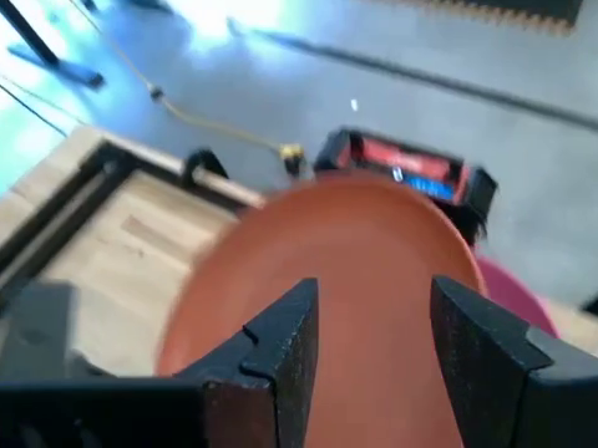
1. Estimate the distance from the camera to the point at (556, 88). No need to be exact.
Around 1.8 m
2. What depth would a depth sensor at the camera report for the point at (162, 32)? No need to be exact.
Around 2.6 m
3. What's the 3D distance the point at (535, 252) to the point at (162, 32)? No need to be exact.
Around 2.4 m
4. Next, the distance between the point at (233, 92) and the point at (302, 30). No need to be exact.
Around 0.6 m
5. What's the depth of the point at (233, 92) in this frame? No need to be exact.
Around 2.2 m
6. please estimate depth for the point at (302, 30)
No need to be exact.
Around 2.3 m
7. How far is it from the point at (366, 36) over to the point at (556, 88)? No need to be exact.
Around 1.0 m
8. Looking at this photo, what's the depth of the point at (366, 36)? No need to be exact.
Around 2.2 m
